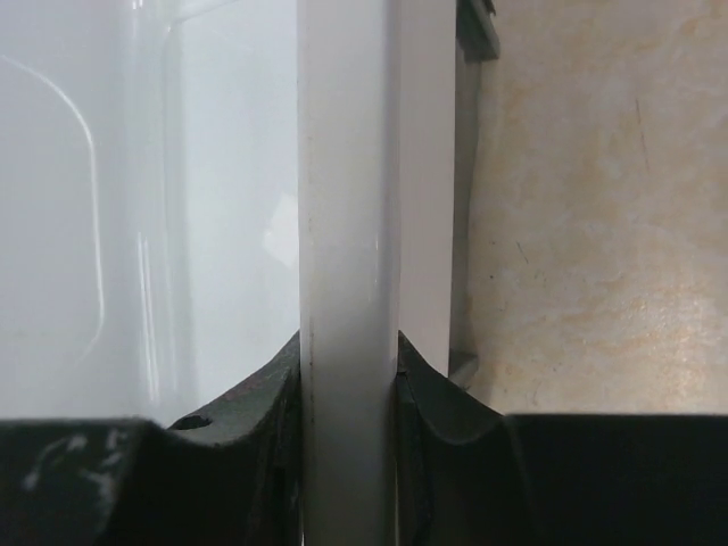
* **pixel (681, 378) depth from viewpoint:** 39.1 cm
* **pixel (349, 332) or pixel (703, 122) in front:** Pixel (349, 332)
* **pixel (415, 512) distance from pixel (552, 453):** 4.9 cm
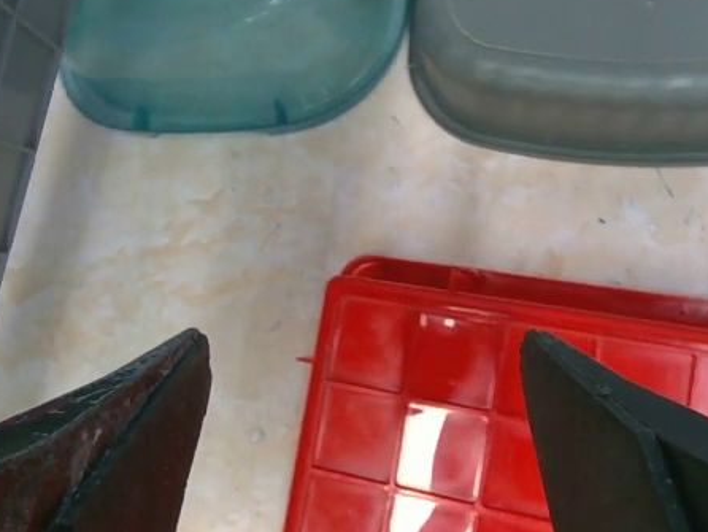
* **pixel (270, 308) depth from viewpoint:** 38.1 cm
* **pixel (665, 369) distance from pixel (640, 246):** 10.0 cm
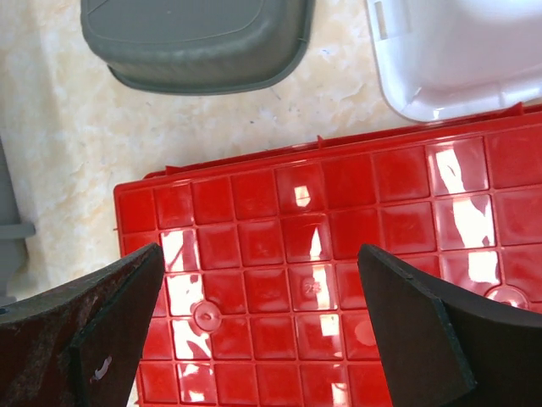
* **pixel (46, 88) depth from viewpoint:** 43.1 cm
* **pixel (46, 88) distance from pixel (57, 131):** 6.0 cm
